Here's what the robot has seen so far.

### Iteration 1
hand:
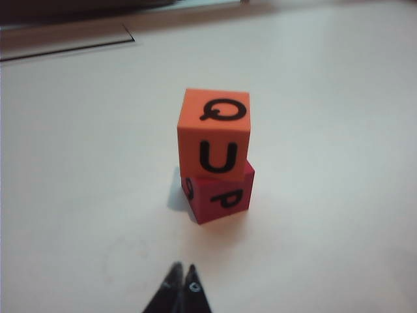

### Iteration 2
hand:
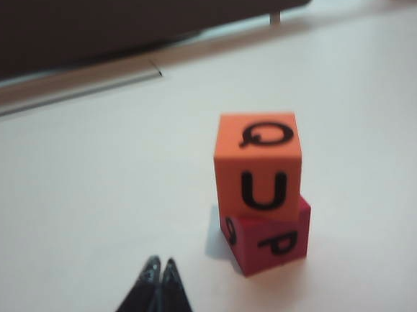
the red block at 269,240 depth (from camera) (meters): 0.229
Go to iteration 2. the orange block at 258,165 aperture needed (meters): 0.051
